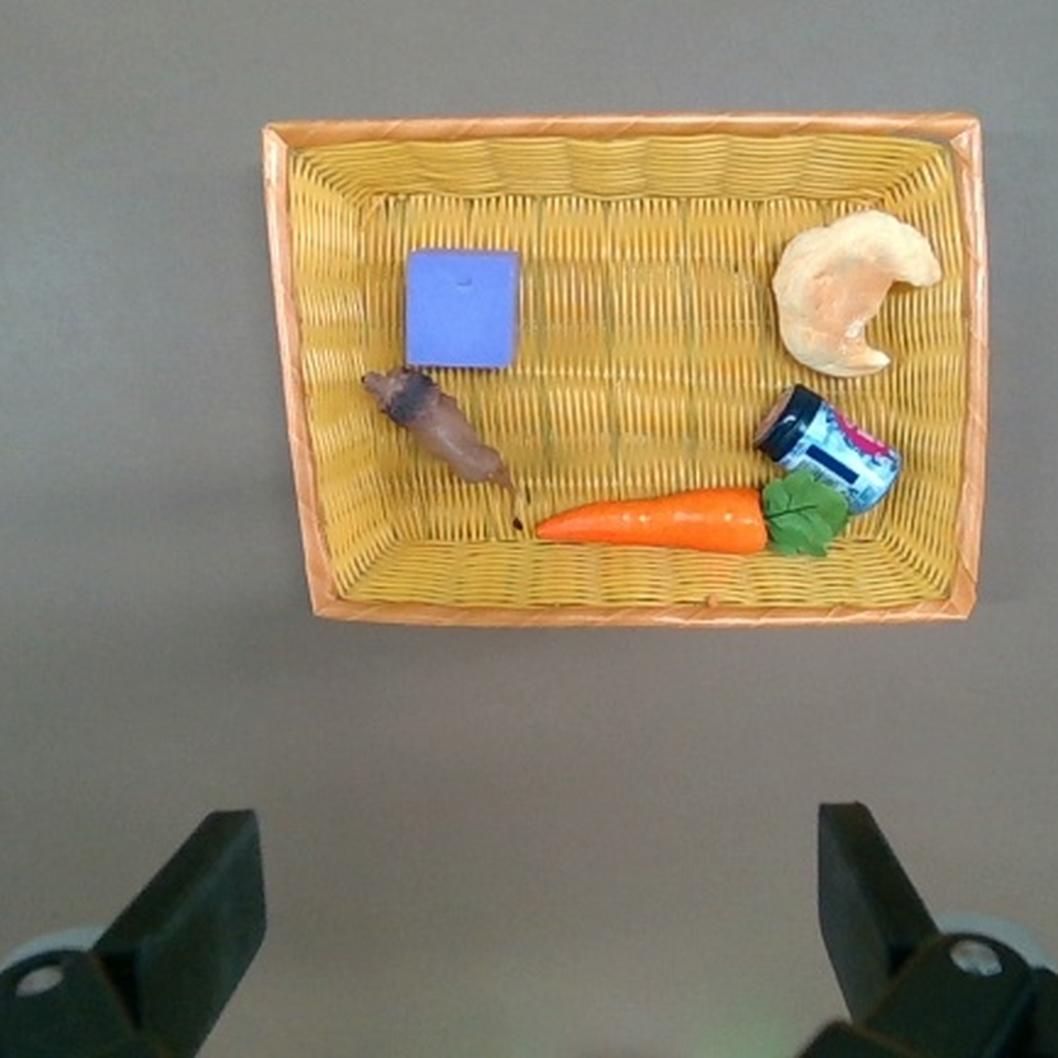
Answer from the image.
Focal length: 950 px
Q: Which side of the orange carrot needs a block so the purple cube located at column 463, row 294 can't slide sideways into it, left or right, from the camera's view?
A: Left
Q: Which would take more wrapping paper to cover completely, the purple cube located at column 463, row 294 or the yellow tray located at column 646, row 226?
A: The yellow tray
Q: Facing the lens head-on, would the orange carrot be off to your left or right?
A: Left
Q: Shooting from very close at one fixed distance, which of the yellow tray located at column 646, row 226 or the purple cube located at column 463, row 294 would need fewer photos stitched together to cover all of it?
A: The purple cube
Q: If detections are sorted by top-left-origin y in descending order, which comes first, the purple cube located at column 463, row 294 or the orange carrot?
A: The orange carrot
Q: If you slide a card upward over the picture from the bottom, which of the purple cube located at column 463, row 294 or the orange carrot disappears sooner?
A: The orange carrot
